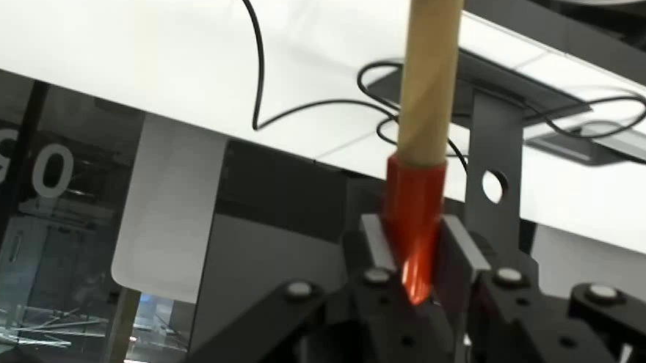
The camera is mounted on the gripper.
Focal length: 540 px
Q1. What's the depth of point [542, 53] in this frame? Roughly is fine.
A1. Roughly 57 centimeters.

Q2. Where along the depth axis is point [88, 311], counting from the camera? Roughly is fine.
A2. About 481 centimeters.

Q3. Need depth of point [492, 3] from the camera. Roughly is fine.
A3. I'd say 53 centimeters.

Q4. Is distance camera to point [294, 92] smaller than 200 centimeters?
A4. Yes

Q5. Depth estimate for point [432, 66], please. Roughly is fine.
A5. Roughly 15 centimeters.

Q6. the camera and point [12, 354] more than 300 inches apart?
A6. No

